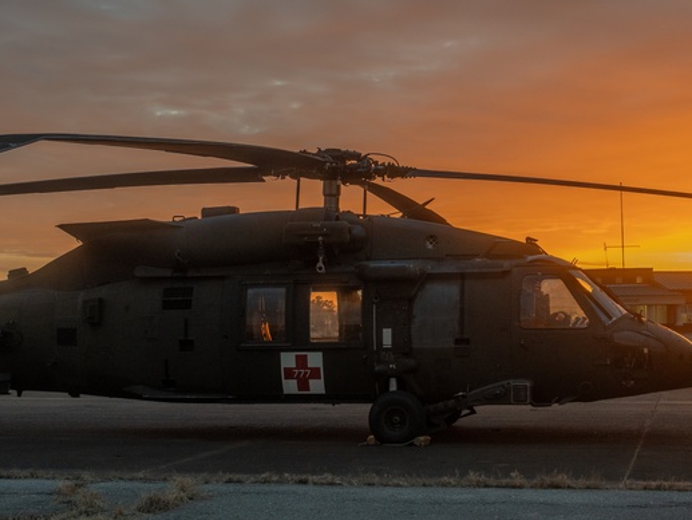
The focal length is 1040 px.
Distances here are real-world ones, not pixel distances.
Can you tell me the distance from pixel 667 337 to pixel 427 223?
142 inches

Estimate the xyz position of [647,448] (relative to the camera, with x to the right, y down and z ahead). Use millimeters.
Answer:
(3665, 2289, 12609)

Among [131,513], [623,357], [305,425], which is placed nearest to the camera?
[131,513]

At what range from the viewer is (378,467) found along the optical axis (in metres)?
11.6

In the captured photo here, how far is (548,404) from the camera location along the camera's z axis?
1369cm

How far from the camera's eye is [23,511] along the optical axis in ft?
28.7

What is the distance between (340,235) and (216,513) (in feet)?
19.9

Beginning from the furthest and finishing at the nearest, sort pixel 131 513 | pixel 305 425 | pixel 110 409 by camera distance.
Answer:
pixel 110 409 → pixel 305 425 → pixel 131 513

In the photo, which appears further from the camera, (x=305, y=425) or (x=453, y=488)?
(x=305, y=425)

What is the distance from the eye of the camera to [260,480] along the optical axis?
400 inches

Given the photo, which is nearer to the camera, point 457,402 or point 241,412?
point 457,402

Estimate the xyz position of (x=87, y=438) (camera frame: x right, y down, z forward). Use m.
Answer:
(-3.67, 2.54, 15.08)

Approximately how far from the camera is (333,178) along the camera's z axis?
14038 mm

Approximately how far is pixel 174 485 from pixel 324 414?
9.16 meters

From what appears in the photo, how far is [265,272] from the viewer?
576 inches

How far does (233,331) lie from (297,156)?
9.28ft

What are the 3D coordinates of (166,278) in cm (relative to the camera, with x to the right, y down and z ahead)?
(-256, 26, 1500)

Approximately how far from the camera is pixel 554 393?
1359cm

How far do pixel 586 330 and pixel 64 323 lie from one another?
7.45m

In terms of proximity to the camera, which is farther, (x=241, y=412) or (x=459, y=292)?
(x=241, y=412)

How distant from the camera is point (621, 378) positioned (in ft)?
44.0

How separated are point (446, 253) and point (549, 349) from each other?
194cm

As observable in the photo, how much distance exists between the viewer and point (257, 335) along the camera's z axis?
14431 millimetres
